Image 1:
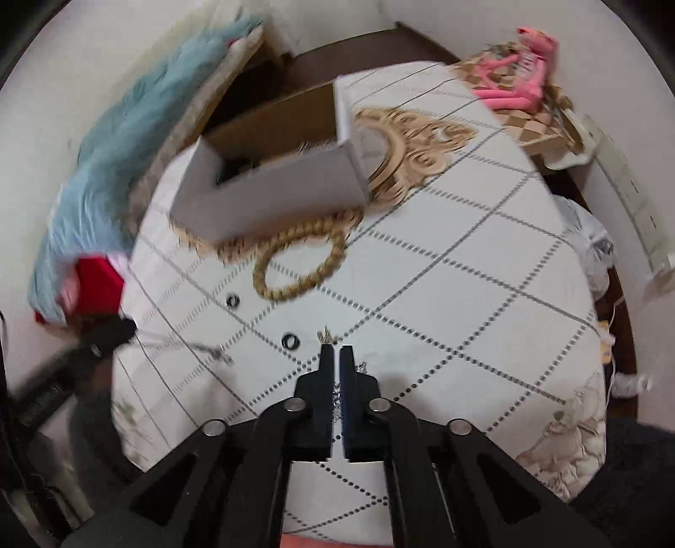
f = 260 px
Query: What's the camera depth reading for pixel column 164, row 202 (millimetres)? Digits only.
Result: 365
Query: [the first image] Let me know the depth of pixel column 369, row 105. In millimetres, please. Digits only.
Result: 269
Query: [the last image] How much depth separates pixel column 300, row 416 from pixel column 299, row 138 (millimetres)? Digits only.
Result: 187
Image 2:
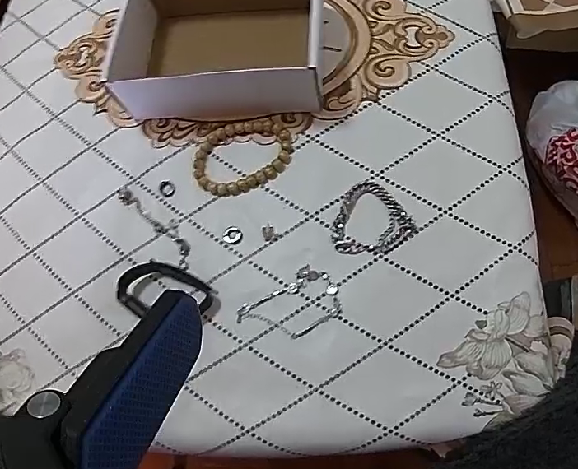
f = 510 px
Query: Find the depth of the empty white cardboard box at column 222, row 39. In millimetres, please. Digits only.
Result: 461
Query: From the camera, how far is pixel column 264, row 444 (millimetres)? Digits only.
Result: 370
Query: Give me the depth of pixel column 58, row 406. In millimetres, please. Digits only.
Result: 80
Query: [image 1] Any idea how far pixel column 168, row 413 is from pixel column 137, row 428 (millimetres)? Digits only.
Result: 88
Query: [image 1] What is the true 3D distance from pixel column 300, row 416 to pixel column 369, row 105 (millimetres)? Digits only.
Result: 336
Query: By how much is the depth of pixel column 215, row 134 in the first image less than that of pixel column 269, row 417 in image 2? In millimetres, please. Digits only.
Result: 131
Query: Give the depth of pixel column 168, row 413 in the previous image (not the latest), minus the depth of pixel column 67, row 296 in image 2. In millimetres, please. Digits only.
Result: -210
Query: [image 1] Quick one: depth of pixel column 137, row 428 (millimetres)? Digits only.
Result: 224
